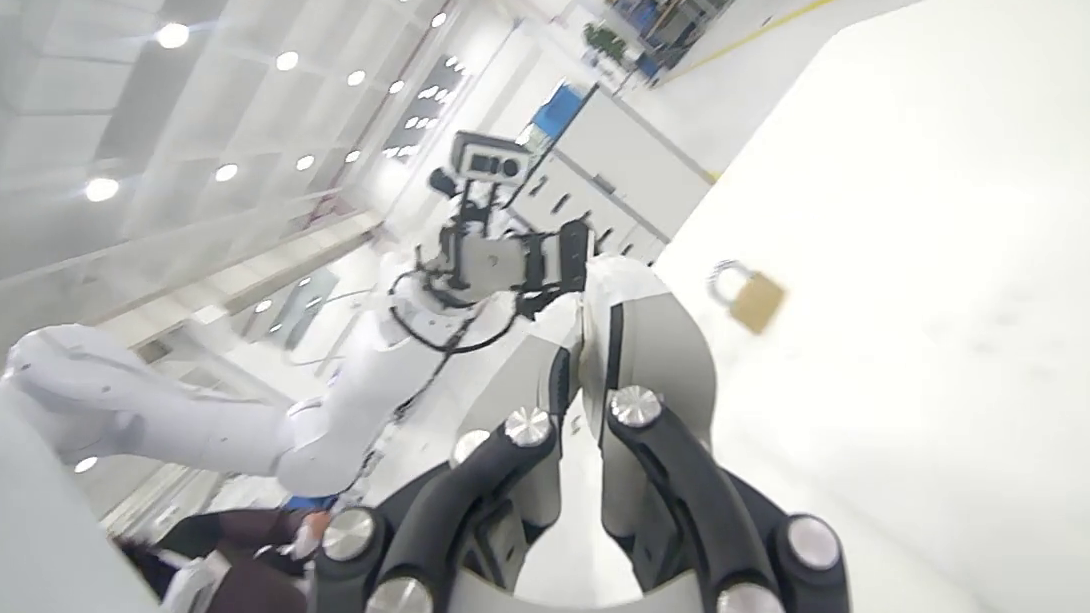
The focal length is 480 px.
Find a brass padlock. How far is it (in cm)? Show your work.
Pixel: (760, 298)
Opposite edges: (730, 312), (758, 272)
Size in pixels = √((758 - 730)² + (312 - 272)²) = 49 px
Physical size ≈ 4.0 cm
Depth = focal length · physical size / size in pixels = 480 · 4.0 / 49 = 39.2 cm
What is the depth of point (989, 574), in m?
0.17
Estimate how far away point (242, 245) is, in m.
5.39
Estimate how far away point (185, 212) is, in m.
4.25
